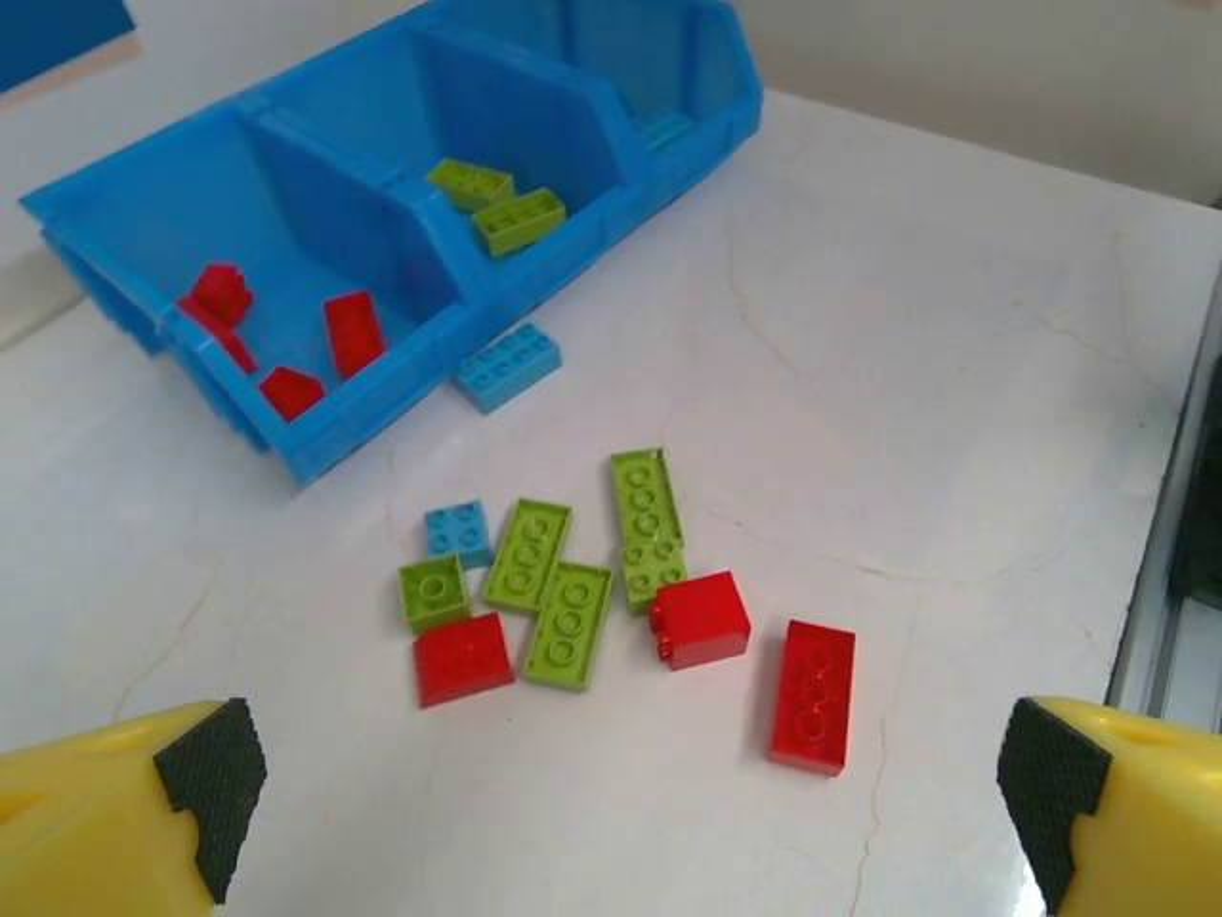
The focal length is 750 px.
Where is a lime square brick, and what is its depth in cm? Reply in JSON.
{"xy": [434, 587], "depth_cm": 38.7}
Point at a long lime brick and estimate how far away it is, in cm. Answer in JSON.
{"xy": [537, 530], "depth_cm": 41.6}
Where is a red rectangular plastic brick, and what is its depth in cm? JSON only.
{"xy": [816, 667], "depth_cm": 35.1}
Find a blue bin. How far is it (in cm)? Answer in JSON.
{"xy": [608, 104], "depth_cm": 49.8}
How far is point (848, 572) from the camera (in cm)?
40.0
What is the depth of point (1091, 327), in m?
0.500
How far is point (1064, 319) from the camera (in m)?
0.505
